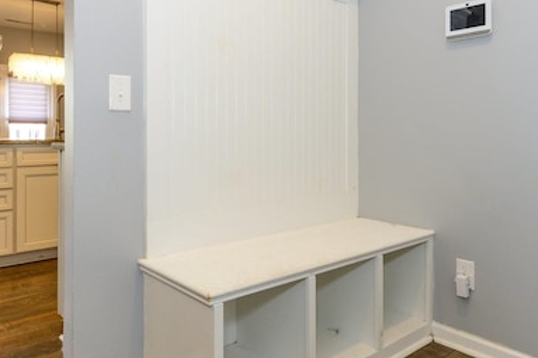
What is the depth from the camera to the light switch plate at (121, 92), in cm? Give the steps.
Opposite edges: (119, 74), (119, 111)
Actual size parallel to the image plane ≈ 12.9 cm
Size in the image = 111 − 74 = 37 px
Focal length ≈ 450 px
Distance from the camera = focal length × actual size / size in the image = 450 × 12.9 / 37 = 156.9 cm
